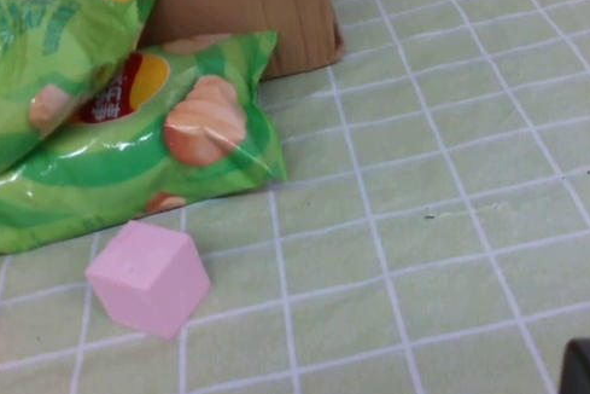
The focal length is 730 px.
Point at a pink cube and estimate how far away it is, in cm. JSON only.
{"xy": [150, 277], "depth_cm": 31.2}
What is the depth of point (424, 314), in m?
0.32
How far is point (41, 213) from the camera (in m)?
0.37
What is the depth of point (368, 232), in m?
0.36
